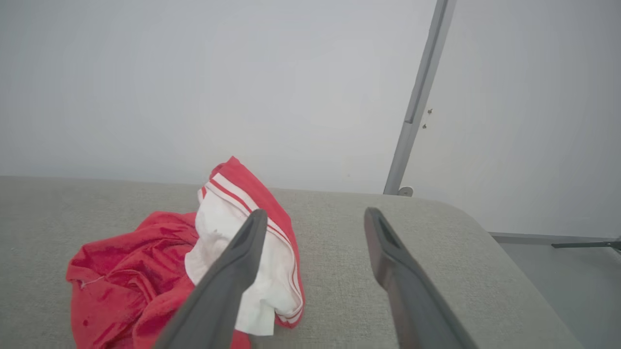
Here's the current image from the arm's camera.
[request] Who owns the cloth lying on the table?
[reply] The photo can't show who owns the cloth.
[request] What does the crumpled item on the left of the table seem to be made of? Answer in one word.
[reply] Fabric
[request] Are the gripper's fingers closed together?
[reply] No, there is a gap between the gripper's fingers.
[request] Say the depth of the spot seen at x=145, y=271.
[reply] 23.0 cm
